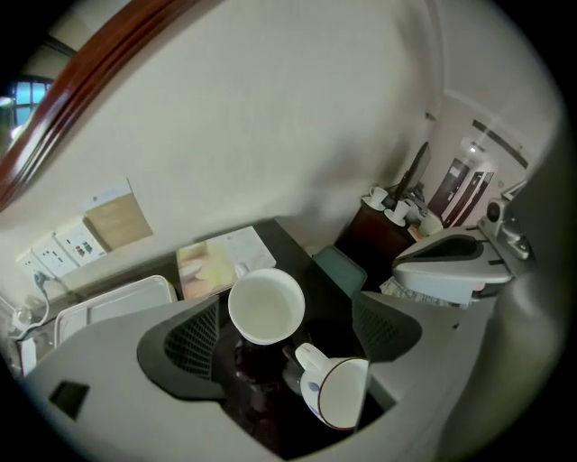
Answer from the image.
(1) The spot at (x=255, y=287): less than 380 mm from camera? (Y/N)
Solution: Y
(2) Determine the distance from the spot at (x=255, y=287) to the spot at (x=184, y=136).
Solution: It's about 245 mm.
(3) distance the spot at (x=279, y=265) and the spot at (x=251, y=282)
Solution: About 119 mm apart.
